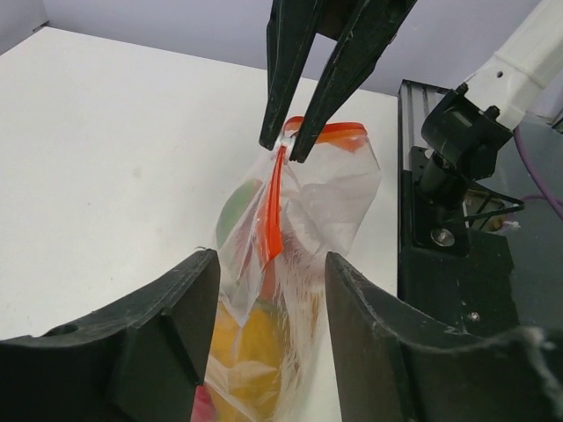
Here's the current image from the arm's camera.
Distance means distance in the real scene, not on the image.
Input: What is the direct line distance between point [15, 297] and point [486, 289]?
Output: Approx. 50.8 centimeters
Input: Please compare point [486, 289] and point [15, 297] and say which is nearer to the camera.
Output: Point [15, 297]
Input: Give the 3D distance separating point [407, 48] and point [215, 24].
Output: Approx. 35.9 centimeters
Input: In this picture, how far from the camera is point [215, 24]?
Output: Approx. 72.0 centimeters
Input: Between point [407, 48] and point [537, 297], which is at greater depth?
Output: Point [407, 48]
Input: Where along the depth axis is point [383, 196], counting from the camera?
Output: Approx. 52.9 centimeters
